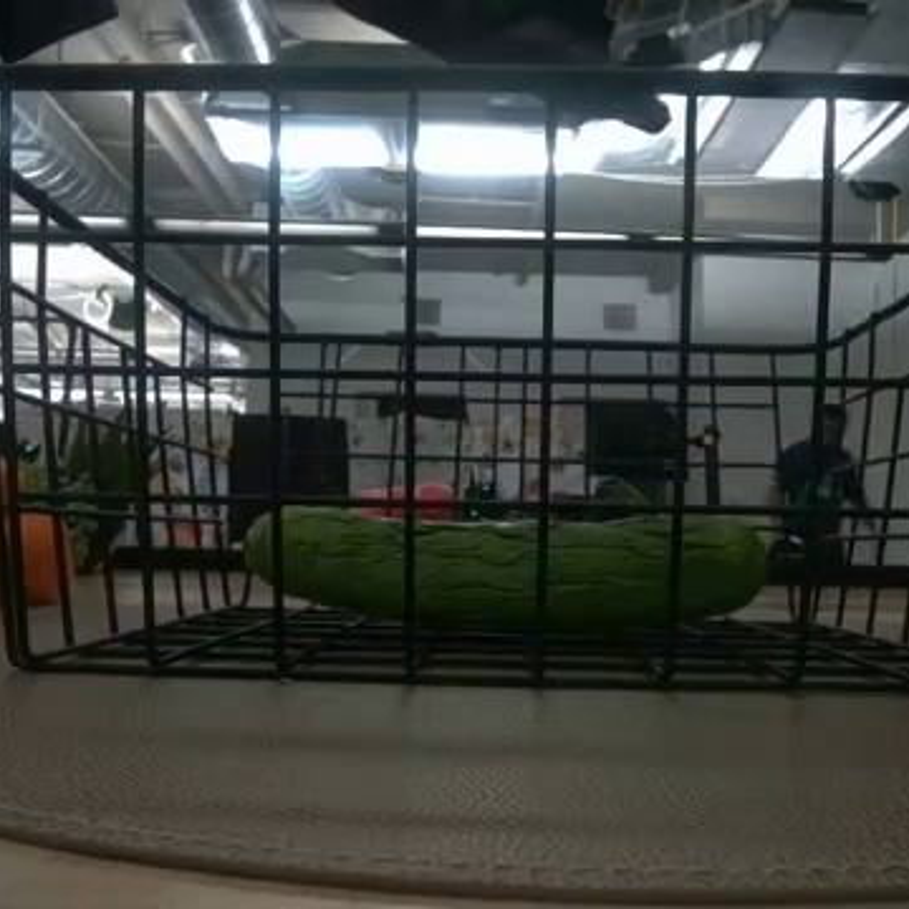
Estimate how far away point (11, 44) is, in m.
0.494
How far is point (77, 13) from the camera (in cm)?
51.6
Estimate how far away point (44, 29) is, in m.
0.501
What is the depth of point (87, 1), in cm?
52.2
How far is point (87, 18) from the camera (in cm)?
52.0
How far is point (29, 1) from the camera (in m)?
0.499
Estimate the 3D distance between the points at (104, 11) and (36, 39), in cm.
5.1
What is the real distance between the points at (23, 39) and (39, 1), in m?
0.030
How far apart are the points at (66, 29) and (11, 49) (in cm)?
3.7
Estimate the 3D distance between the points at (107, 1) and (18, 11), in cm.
5.9
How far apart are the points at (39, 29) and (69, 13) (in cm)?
2.4
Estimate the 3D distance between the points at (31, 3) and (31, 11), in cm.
0.5
